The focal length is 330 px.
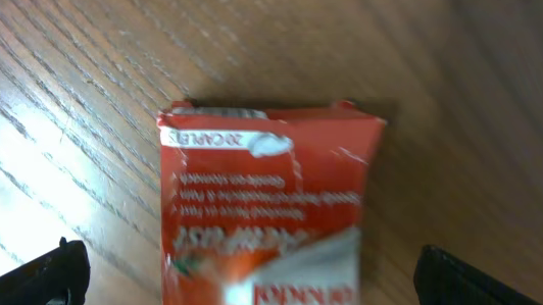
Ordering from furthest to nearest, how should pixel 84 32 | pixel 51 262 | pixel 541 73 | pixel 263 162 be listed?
1. pixel 541 73
2. pixel 84 32
3. pixel 263 162
4. pixel 51 262

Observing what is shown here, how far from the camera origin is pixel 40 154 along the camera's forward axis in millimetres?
125

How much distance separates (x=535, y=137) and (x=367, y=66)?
82 millimetres

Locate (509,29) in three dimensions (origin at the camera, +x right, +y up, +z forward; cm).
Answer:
(9.7, 5.0, 13.9)

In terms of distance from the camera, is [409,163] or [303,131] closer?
[303,131]

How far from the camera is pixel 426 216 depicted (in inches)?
5.91

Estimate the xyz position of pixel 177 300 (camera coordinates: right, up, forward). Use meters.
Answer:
(-0.030, -0.048, 0.105)

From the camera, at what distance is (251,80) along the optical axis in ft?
0.43

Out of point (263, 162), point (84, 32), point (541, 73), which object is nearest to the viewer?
point (263, 162)

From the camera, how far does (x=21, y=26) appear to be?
4.57 inches

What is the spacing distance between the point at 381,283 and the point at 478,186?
61mm

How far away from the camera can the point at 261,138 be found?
0.10 metres

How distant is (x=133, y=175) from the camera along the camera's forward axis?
13.1 cm

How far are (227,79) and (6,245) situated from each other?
114mm

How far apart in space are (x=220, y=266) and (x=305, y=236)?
2.8 centimetres

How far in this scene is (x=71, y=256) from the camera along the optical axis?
84 mm

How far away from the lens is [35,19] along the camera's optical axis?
0.12 m

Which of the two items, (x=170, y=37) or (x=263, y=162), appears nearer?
(x=263, y=162)

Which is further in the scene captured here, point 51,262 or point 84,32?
point 84,32

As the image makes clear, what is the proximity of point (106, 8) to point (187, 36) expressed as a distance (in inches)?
1.23

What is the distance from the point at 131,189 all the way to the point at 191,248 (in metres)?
0.05

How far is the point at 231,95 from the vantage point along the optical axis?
0.13 meters

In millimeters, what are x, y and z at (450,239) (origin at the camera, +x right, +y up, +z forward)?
(80, -39, 154)
